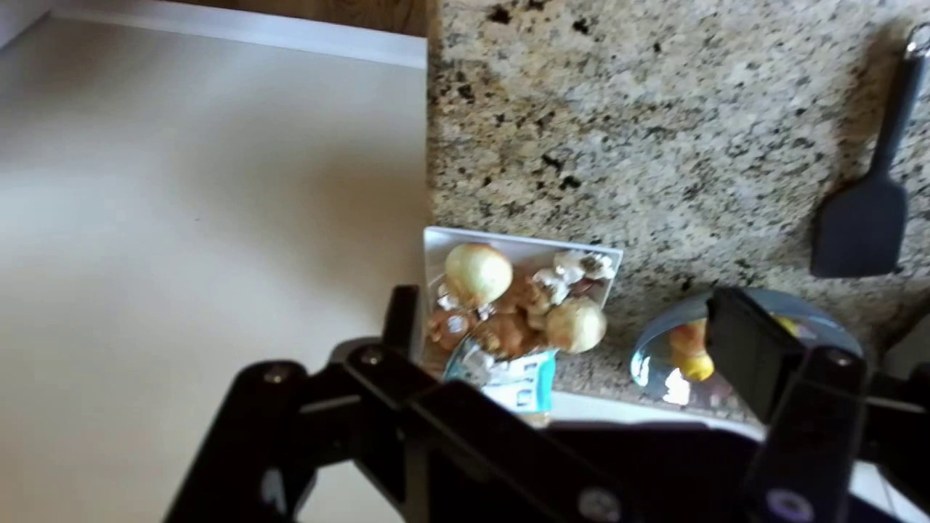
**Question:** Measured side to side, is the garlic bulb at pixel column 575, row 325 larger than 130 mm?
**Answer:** no

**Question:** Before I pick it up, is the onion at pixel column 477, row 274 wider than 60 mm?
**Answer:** yes

